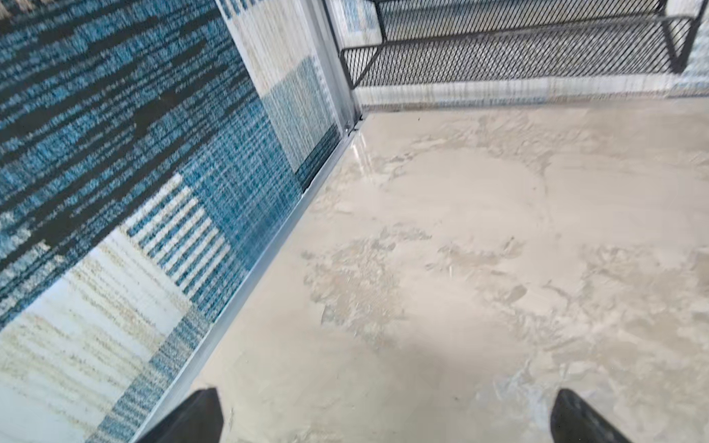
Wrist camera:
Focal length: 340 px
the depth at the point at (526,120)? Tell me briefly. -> Roughly 0.407 metres.
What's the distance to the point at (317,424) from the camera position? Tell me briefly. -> 0.242 metres.
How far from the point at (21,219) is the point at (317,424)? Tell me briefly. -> approx 0.245 metres
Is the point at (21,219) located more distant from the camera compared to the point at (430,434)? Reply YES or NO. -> YES.
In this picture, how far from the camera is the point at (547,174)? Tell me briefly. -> Somewhere near 0.332 metres.
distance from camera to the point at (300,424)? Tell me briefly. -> I'd estimate 0.246 metres.
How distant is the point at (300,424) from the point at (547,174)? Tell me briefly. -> The distance is about 0.307 metres.
